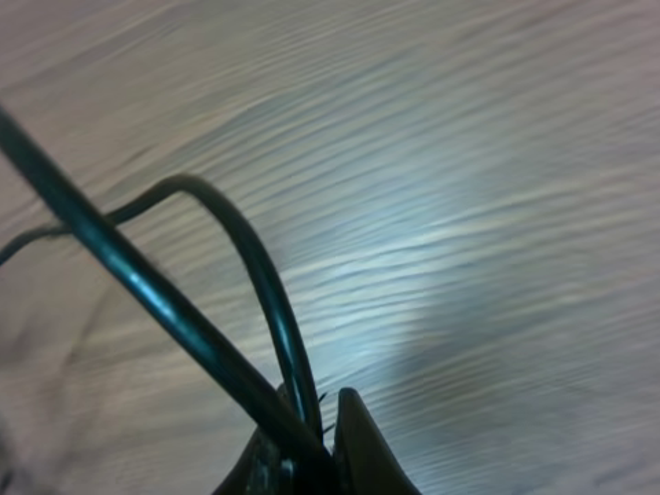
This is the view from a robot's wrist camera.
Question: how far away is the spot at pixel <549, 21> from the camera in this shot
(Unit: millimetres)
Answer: Its depth is about 287mm.

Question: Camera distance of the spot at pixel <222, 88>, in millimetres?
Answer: The spot at pixel <222, 88> sits about 321mm away.

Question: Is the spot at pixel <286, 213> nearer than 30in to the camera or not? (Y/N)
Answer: Y

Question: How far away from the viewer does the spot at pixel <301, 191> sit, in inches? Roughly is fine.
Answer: Roughly 12in.

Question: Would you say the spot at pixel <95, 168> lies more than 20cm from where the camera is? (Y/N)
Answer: Y

